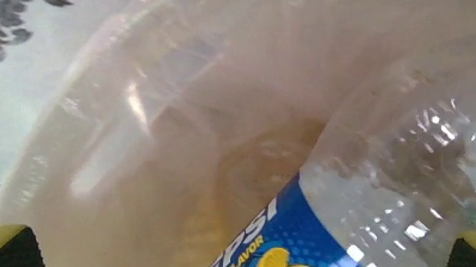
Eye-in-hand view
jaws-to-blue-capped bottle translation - right: 5 cm, up: 1 cm and forward: 3 cm
